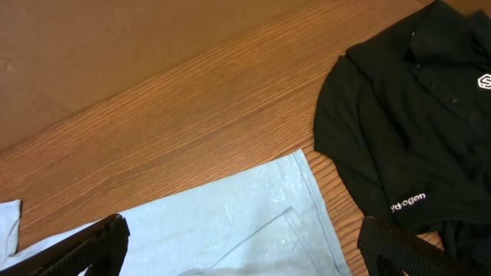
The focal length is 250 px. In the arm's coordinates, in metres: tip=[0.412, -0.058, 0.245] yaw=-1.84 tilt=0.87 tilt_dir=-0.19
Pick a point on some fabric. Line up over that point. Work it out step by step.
Fabric: pixel (244, 225)
Where the gripper would land: (261, 245)
Error right in the picture ≈ -0.023 m
Error up in the picture ≈ 0.025 m
Picture right, in the arm's axes = (cos(yaw), sin(yaw)) = (cos(-1.84), sin(-1.84)) = (-0.266, -0.964)
Picture up, in the arm's axes = (-sin(yaw), cos(yaw)) = (0.964, -0.266)
Move = error right × picture right + error up × picture up = -0.023 × (-0.266, -0.964) + 0.025 × (0.964, -0.266) = (0.030, 0.016) m
Target = tip + move = (0.412, -0.058) + (0.030, 0.016) = (0.442, -0.042) m
Distance to move = √(0.030² + 0.016²) = 0.034 m
Lined up to begin with (within 0.02 m)? 0.034 ≥ 0.02, so no
